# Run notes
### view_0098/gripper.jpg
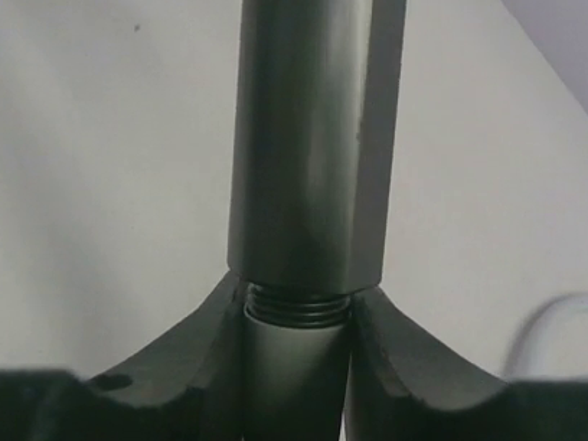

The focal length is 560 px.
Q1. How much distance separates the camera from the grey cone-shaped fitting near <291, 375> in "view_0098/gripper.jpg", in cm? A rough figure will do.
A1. Roughly 11 centimeters from the viewpoint.

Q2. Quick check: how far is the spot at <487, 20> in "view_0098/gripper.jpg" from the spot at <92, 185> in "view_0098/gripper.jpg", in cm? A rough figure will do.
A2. Approximately 45 centimeters.

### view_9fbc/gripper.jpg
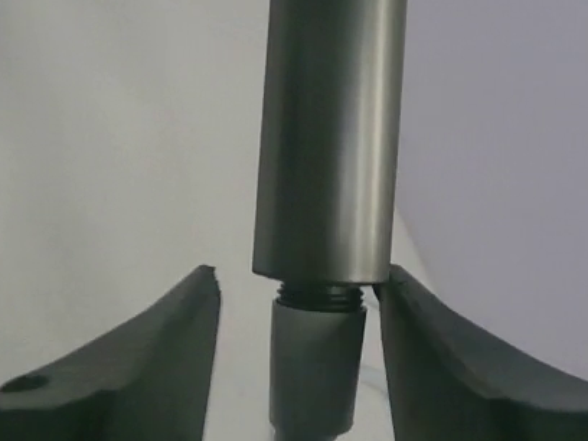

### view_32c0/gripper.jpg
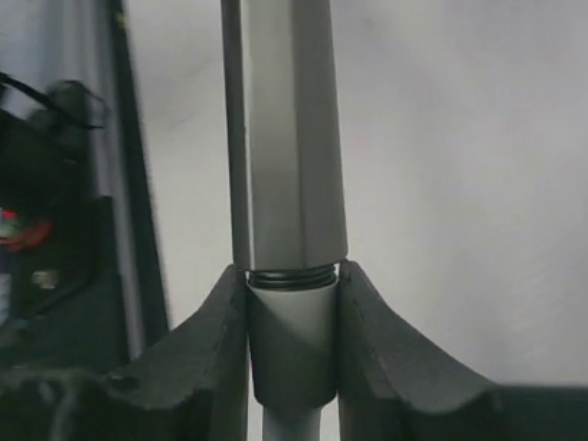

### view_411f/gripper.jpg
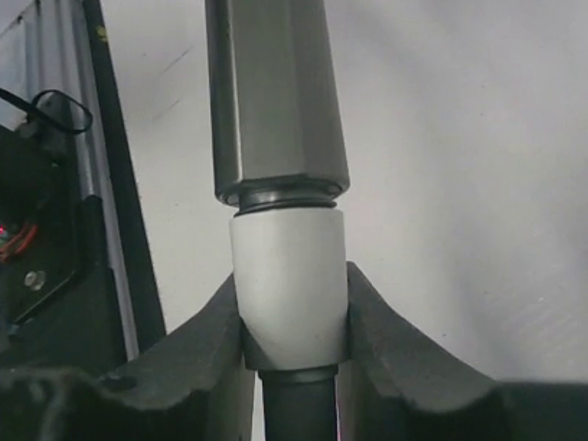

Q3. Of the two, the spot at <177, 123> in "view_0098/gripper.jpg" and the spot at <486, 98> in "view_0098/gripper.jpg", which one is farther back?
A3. Looks like the spot at <486, 98> in "view_0098/gripper.jpg".

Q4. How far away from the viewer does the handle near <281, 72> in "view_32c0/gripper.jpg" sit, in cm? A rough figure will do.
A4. 12 centimeters, roughly.

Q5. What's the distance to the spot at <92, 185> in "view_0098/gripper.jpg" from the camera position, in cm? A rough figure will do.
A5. Somewhere near 30 centimeters.

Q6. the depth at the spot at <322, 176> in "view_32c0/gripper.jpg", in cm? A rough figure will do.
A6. About 12 centimeters from the camera.

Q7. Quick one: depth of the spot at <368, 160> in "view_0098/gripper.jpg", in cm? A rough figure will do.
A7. Approximately 11 centimeters.

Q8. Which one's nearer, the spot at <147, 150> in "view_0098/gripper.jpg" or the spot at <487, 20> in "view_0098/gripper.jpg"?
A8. The spot at <147, 150> in "view_0098/gripper.jpg" sits closer.

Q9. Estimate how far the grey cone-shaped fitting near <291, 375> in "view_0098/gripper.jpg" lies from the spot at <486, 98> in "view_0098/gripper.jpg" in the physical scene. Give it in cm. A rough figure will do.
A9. About 46 centimeters, straight-line.

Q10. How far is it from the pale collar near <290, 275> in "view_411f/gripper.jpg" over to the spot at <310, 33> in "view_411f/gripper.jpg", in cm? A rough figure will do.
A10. Best guess: 5 centimeters.

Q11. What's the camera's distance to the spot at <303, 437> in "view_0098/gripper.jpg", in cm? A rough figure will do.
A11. The spot at <303, 437> in "view_0098/gripper.jpg" sits about 12 centimeters away.

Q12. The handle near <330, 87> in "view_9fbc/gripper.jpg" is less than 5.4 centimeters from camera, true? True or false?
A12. false

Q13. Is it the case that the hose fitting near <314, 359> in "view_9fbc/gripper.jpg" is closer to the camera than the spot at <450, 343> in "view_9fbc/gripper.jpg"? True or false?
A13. false

